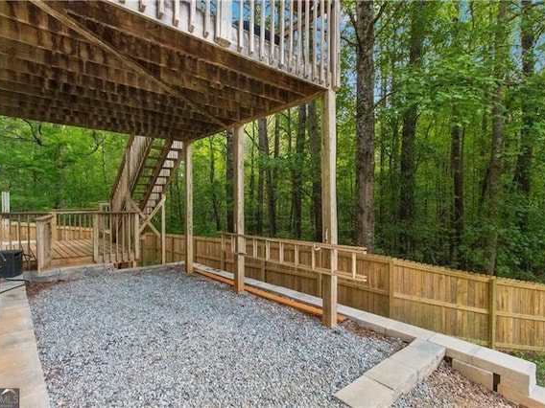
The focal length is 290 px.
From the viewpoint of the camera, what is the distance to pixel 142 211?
312 inches

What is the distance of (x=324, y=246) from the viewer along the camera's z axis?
3586 mm

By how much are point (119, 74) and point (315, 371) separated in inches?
155

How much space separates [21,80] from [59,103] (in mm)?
807

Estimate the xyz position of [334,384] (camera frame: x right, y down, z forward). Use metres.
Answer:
(0.52, 1.54, 2.49)

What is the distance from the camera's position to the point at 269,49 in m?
3.16

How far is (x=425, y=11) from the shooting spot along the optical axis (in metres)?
7.48

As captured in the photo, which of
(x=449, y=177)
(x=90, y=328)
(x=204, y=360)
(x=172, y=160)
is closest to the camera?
(x=204, y=360)

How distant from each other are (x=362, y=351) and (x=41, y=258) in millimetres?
5581

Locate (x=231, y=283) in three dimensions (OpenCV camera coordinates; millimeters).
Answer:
(-762, 1490, 5391)

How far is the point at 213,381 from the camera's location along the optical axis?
2.42m

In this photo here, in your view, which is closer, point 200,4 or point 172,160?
point 200,4

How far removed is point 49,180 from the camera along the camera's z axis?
11882 millimetres

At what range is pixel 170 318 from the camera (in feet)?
12.3

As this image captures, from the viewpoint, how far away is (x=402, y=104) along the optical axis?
216 inches

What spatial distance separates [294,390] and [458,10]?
1053 centimetres

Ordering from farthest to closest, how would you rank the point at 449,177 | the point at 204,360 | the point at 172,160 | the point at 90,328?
the point at 449,177 → the point at 172,160 → the point at 90,328 → the point at 204,360

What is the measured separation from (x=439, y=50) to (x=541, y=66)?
2038mm

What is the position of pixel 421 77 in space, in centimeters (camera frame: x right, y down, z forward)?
(268, -229, 530)

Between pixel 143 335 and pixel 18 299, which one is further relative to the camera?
pixel 18 299

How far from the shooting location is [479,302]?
186 inches

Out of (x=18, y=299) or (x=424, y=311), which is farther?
(x=424, y=311)

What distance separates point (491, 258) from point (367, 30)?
17.8ft
